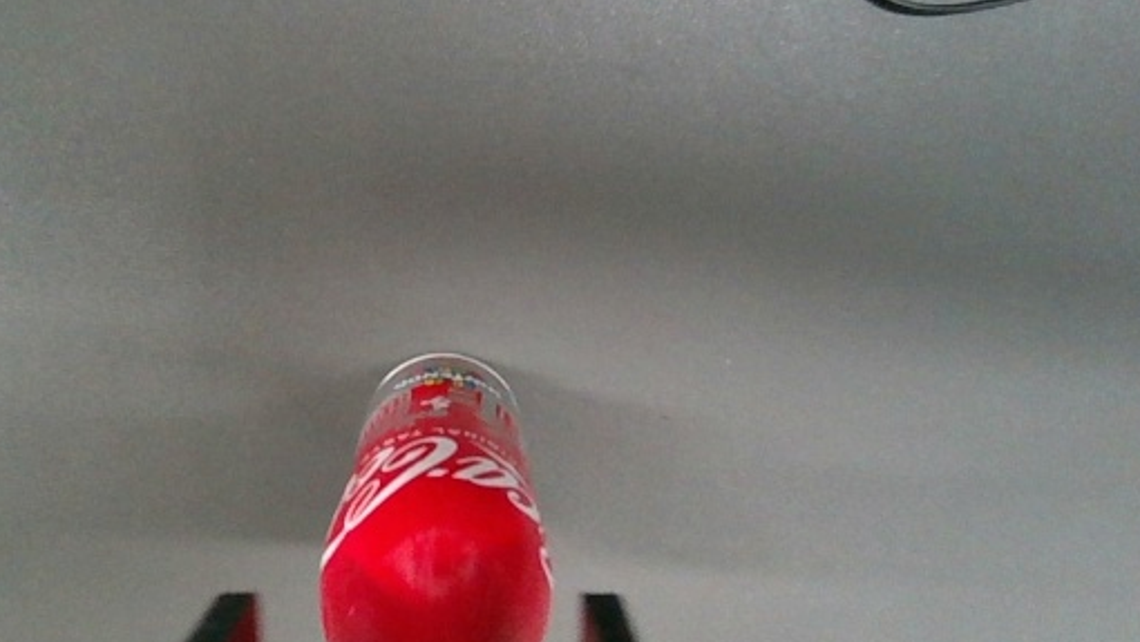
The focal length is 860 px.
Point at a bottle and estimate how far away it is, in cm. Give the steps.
Location: (434, 558)
Edge pixels: (323, 612), (548, 612)
Size in the image = 548 - 323 = 225 px
True size ≈ 4.5 cm
Depth = focal length · true size / size in the image = 860 · 4.5 / 225 = 17.2 cm
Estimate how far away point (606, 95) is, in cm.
27.0
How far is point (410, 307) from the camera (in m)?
0.284
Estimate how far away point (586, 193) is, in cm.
27.7
